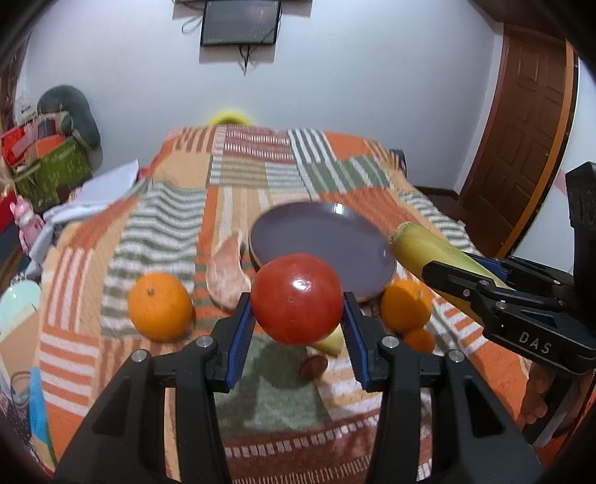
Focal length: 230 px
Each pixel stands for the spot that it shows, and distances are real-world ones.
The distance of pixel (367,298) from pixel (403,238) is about 9 cm.
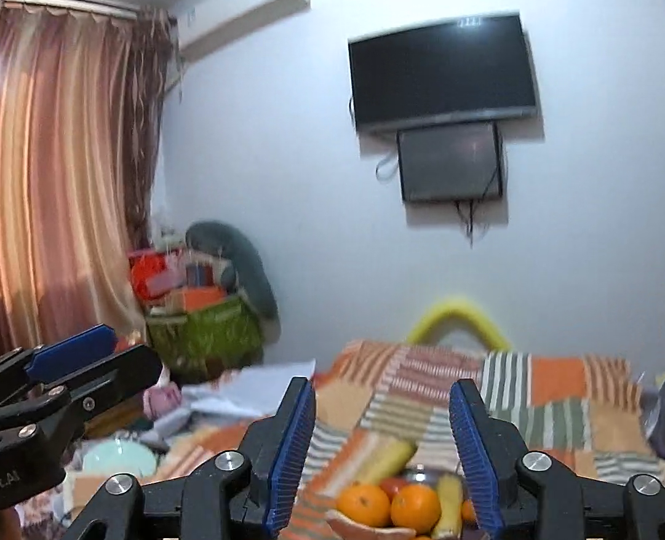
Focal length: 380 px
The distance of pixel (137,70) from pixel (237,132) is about 83 cm.
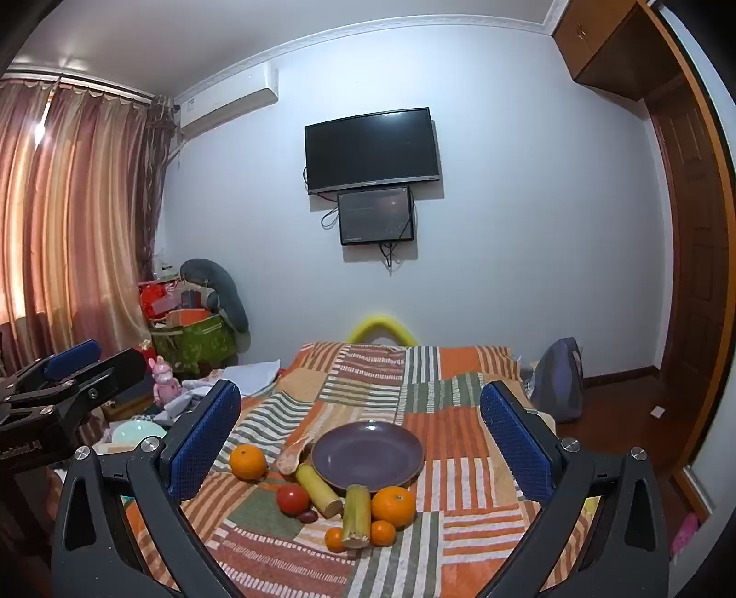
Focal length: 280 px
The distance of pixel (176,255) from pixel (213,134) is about 97 cm.
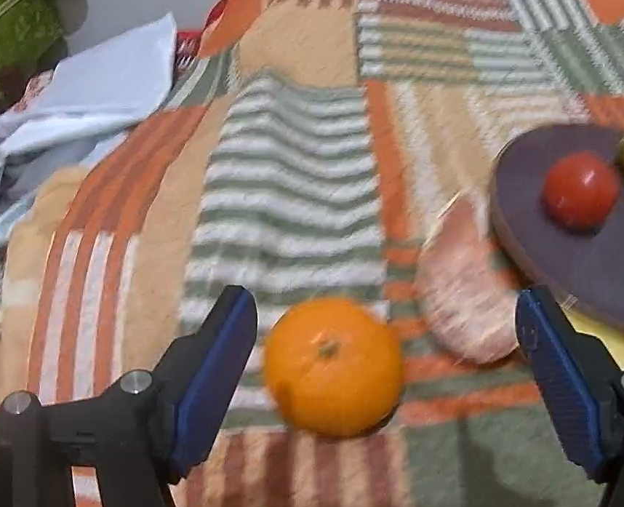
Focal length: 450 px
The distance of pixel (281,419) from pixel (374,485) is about 6 cm.
